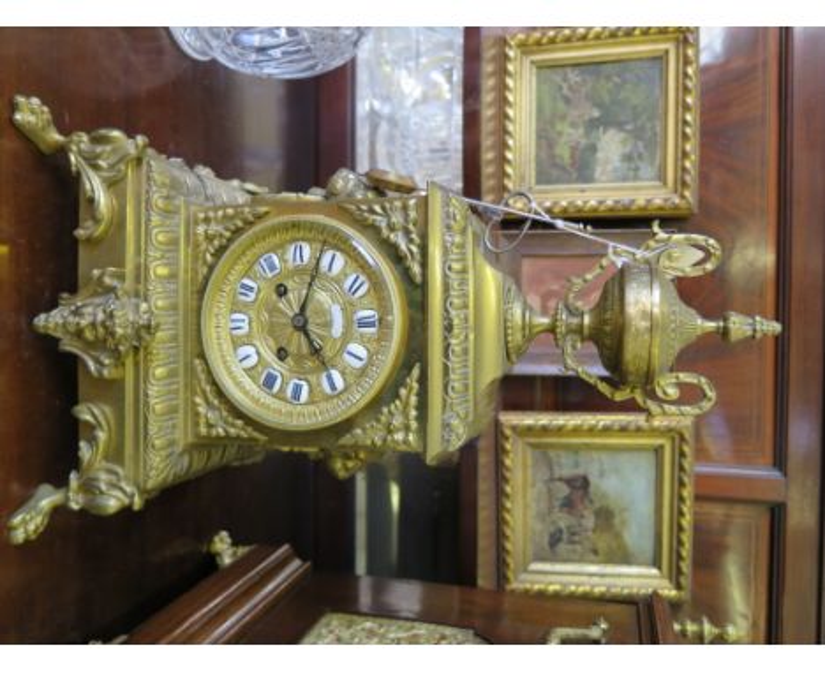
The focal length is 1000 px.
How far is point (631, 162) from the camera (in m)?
0.725
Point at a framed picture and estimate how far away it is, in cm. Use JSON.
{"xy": [602, 120], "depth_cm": 72.9}
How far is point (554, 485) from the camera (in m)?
0.744
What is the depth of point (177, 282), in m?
0.558
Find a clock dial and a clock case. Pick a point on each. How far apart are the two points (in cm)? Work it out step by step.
Clock dial: at (302, 323), depth ≈ 54.9 cm
Clock case: at (164, 344), depth ≈ 55.0 cm
Difference across the image ≈ 7.7 cm
Depth difference = 55.0 - 54.9 = 0.1 cm
Total distance = sqrt(difference across the image^2 + depth difference^2) = sqrt(7.7^2 + 0.1^2) = 7.7 cm
